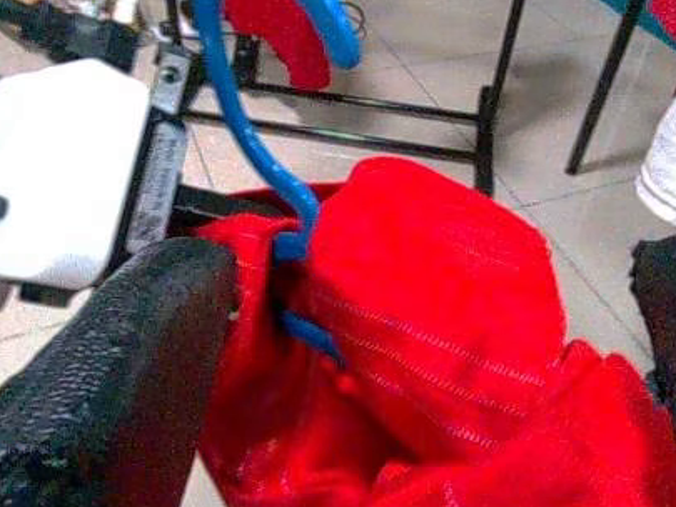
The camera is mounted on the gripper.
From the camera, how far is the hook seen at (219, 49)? 15.2 cm
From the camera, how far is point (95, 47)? 15.1 cm
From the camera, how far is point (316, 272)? 14.7 cm
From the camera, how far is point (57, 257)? 13.4 cm
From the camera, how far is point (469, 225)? 15.4 cm
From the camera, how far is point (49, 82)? 13.5 cm
